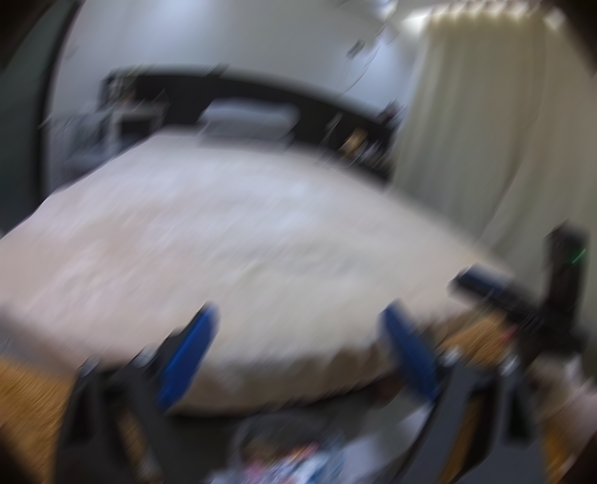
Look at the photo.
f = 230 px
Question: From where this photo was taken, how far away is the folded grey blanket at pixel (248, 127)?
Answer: I'd estimate 56.6 inches.

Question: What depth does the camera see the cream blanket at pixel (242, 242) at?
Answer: It's about 15.0 inches away.

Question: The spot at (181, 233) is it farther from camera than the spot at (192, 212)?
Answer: No

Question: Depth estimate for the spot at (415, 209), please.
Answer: Estimated at 41.7 inches.

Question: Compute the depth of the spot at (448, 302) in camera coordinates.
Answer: It's roughly 15.7 inches from the lens.

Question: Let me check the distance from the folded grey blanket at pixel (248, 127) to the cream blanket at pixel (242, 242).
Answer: I get 54.3 inches.

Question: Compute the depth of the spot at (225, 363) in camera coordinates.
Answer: About 8.4 inches from the camera.

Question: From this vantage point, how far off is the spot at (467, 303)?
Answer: Around 16.6 inches.

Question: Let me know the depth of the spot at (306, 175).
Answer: 33.4 inches or so.

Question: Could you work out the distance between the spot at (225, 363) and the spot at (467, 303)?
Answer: Roughly 20.2 inches.

